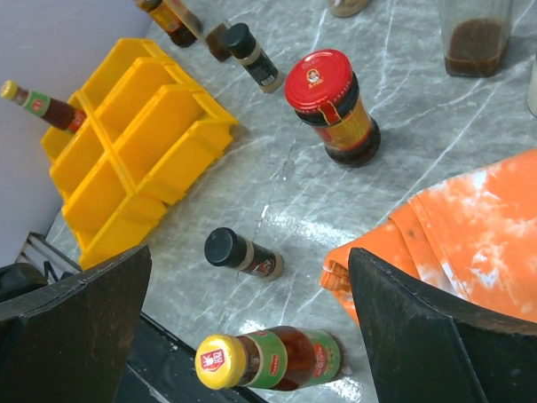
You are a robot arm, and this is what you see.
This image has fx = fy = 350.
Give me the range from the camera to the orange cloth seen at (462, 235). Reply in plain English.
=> That's 30.7 cm.
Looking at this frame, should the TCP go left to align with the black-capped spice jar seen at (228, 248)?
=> Yes.
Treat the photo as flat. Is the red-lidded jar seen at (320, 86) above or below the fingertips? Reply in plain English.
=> The red-lidded jar seen at (320, 86) appears above the fingertips in the photo.
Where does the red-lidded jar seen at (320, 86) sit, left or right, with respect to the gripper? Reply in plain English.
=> It's right for the red-lidded jar seen at (320, 86).
